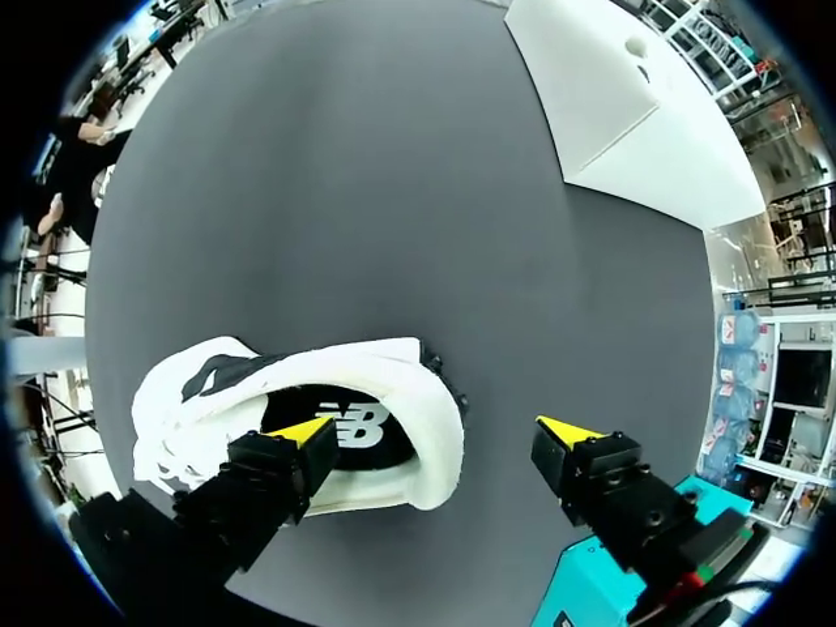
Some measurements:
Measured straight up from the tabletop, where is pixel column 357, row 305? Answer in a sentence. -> It's 0 mm up.
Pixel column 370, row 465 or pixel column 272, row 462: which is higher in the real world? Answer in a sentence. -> Pixel column 272, row 462 is higher.
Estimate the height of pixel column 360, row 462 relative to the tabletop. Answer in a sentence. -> Its height is 51 mm.
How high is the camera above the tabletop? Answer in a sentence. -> The camera is at 203 mm.
